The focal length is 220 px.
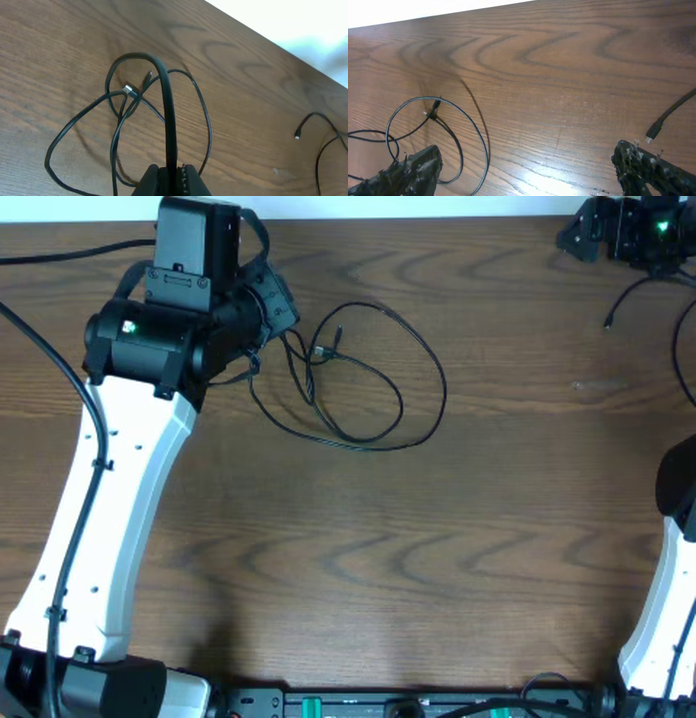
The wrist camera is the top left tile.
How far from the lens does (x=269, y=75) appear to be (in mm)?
546

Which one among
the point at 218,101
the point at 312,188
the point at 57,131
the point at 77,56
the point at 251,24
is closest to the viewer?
the point at 57,131

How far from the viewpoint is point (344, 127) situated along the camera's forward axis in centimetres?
66.3

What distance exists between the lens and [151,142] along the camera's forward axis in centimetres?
39.2

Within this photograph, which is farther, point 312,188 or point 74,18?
point 312,188

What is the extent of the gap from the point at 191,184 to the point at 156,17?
399mm

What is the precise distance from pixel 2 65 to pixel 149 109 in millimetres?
227

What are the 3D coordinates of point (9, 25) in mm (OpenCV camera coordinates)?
(-239, -105, 318)

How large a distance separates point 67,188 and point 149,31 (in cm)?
29.6

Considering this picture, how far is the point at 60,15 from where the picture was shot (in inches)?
13.81

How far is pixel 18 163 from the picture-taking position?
11.89 inches

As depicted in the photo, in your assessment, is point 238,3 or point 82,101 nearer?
point 82,101

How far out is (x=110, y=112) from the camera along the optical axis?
367mm

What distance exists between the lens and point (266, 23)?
0.508m

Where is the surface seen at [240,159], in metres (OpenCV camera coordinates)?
(0.141, 0.132, 0.474)

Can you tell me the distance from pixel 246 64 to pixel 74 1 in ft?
1.224

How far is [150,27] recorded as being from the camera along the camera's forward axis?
419mm

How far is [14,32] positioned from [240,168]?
47.3 centimetres

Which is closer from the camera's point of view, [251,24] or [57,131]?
[57,131]

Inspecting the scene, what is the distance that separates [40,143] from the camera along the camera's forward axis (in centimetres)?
31.7

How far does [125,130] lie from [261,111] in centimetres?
32.2

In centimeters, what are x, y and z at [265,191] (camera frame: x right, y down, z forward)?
(20.4, 20.9, 49.4)

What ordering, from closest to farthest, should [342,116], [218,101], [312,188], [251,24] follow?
[218,101]
[251,24]
[312,188]
[342,116]
